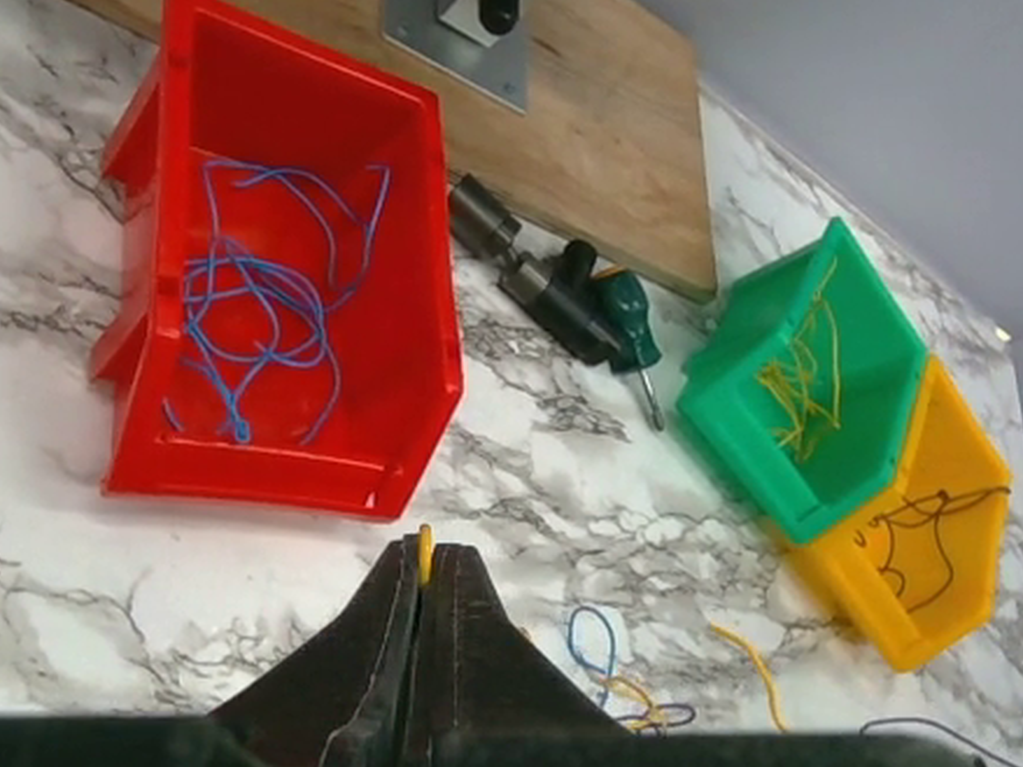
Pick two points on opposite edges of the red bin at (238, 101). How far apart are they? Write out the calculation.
Actual size ≈ 18.0 cm
Opposite edges: (268, 502), (296, 37)
Size in the image = √((296 - 268)² + (502 - 37)²) = 466 px
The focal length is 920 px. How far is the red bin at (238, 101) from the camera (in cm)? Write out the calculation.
Distance from the camera = focal length · actual size / size in the image = 920 · 18.0 / 466 = 35.5 cm
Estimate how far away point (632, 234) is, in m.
0.568
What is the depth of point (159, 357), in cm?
28.9
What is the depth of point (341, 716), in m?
0.078
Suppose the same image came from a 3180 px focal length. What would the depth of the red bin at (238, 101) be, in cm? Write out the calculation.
Distance from the camera = focal length · actual size / size in the image = 3180 · 18.0 / 466 = 122.8 cm
